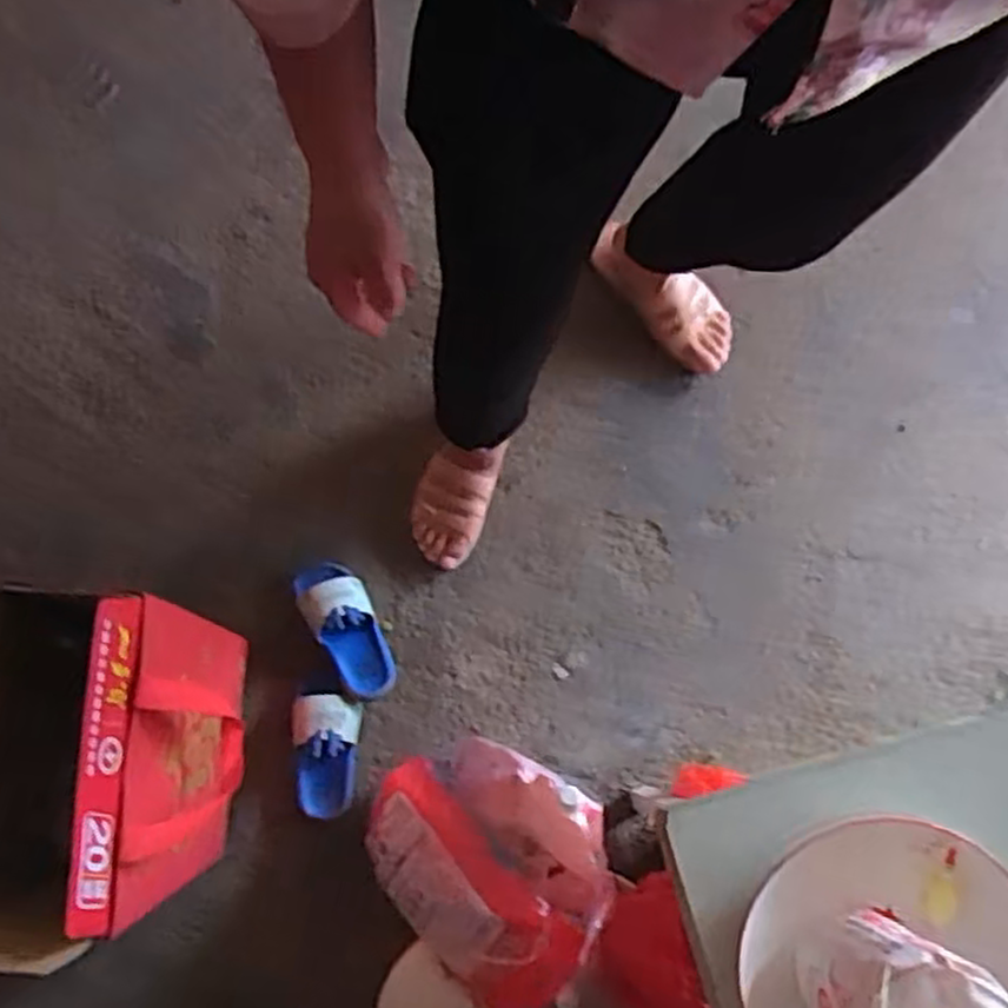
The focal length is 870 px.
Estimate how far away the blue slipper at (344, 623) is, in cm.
110.9
